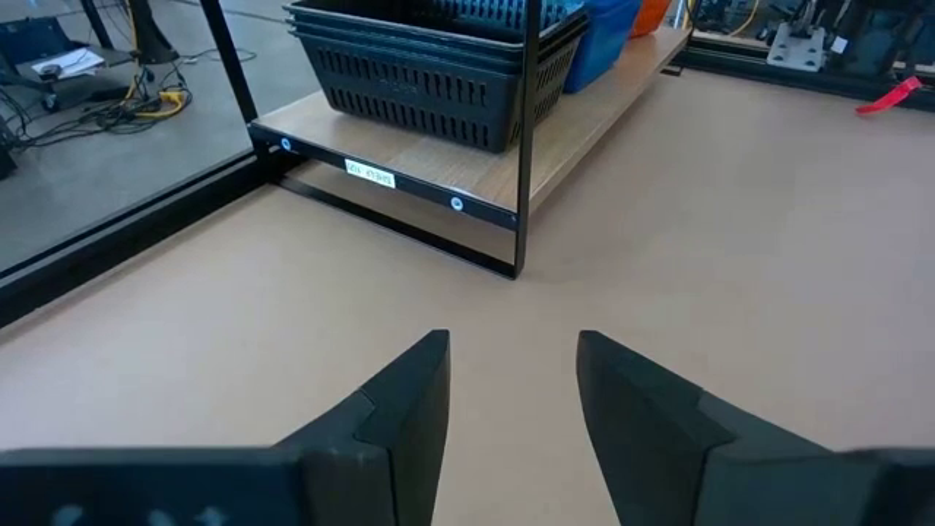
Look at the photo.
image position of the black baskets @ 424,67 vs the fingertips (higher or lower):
Higher
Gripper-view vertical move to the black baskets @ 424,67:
Up
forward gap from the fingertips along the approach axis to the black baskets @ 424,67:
18.5 centimeters
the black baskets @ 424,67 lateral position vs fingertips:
Left by 3.7 centimeters
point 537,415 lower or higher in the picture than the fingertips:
Lower
